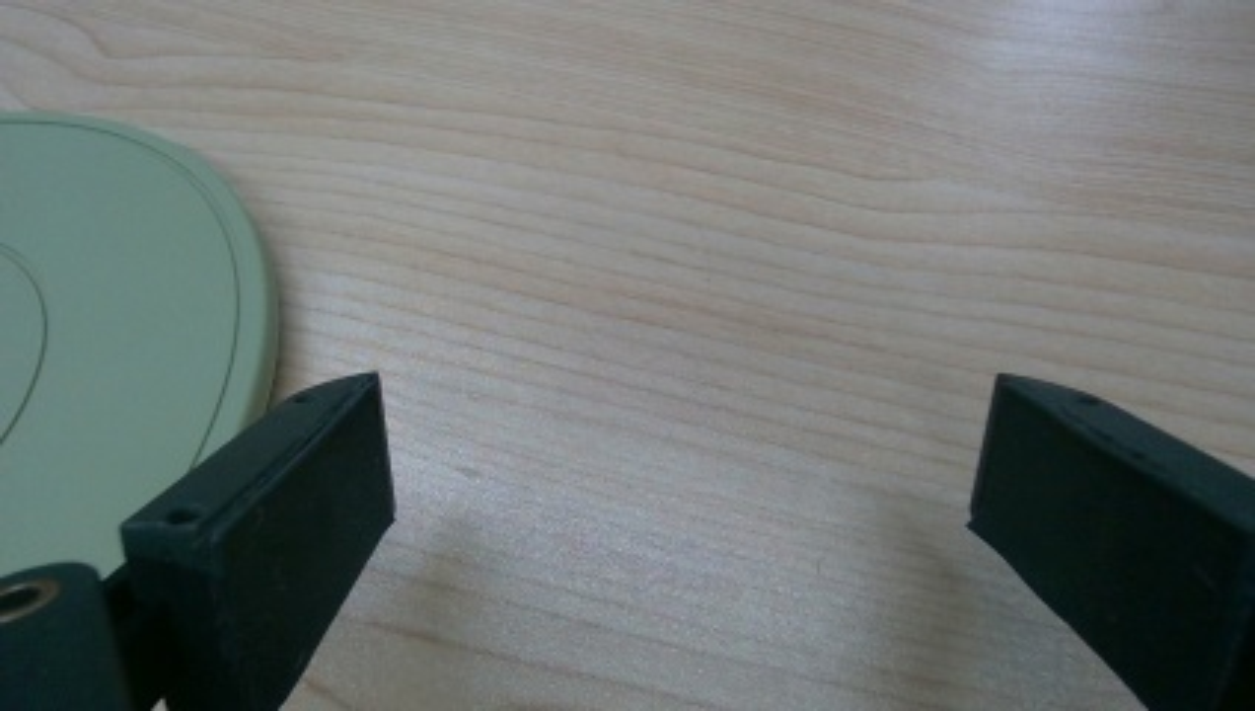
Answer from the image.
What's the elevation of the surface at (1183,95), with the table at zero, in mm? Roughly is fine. 0
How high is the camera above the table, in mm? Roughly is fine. 109
